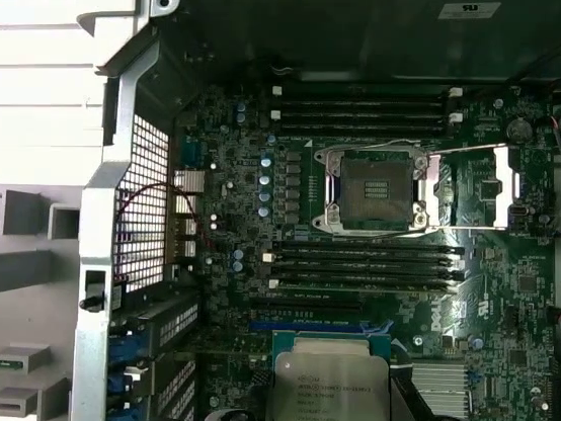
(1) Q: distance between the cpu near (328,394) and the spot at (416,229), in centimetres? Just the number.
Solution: 21.1
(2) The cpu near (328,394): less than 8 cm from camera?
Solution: No.
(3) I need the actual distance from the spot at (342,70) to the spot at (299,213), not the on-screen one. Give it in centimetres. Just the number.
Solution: 11.8
